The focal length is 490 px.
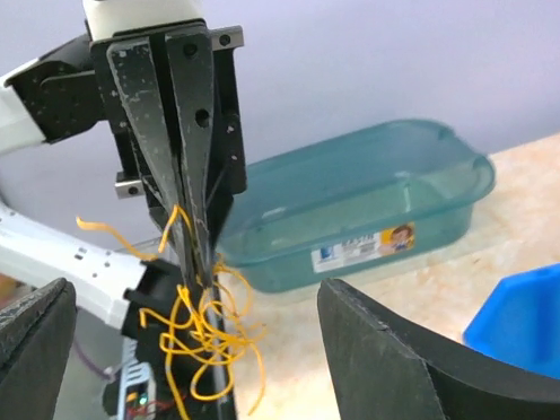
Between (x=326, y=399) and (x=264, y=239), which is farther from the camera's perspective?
(x=264, y=239)

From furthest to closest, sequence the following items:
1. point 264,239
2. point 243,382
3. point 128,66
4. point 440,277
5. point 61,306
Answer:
point 264,239 → point 440,277 → point 243,382 → point 128,66 → point 61,306

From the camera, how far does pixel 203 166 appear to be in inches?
9.32

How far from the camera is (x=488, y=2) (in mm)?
736

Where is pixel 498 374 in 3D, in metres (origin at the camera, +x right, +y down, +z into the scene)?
(0.034, 0.026, 0.081)

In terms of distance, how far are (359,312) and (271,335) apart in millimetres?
492

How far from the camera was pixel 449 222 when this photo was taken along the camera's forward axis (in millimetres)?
619

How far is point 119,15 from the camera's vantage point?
237 millimetres

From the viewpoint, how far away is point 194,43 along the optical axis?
9.30 inches

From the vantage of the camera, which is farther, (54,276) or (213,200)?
(54,276)

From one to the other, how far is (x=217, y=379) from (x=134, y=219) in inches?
13.88

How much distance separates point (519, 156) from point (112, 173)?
62.0cm

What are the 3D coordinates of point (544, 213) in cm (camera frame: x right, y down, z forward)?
(33.0, 0.6, 66.3)

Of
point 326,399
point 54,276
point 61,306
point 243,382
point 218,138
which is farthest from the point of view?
point 243,382

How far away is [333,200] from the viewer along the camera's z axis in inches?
31.42

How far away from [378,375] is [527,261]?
1.845 feet

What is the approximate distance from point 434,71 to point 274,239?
347 mm

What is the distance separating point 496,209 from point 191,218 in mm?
566

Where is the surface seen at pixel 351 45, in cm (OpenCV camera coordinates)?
(10.0, -23.6, 72.6)

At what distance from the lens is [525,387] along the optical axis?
72 mm

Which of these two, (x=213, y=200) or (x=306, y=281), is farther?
(x=306, y=281)

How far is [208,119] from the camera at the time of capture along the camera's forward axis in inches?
9.60

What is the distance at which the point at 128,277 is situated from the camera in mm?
470
